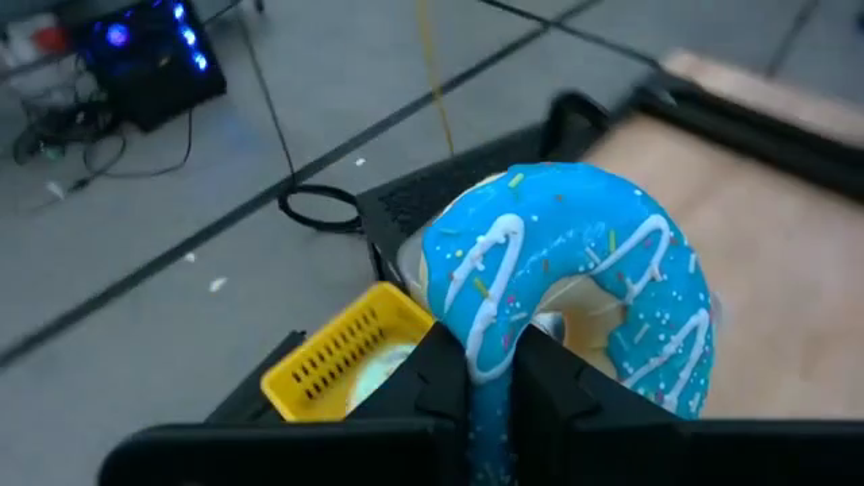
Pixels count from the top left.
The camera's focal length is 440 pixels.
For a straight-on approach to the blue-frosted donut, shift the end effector 1 centimeter to the right and 3 centimeters up.
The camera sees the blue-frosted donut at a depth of 9 centimeters.
